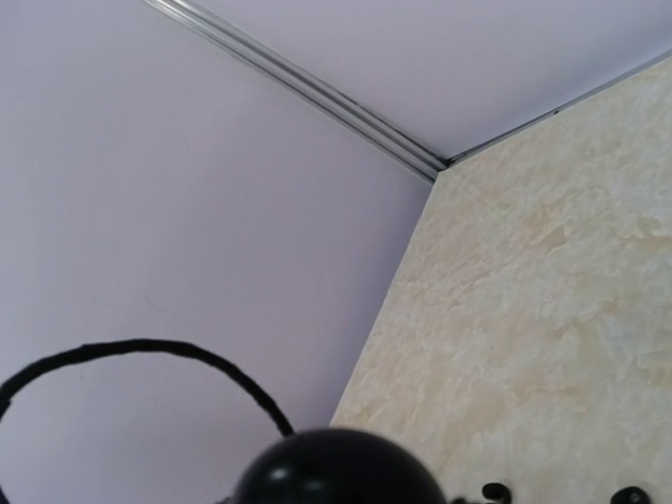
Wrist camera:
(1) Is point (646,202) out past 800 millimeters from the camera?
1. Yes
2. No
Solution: 2
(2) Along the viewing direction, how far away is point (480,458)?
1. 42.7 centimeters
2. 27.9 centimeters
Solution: 1
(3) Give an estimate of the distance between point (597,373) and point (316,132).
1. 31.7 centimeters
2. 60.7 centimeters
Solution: 2
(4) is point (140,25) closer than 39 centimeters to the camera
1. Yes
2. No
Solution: 2
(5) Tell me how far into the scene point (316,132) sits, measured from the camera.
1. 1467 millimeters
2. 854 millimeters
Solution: 2
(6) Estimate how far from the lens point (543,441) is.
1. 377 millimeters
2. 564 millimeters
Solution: 1
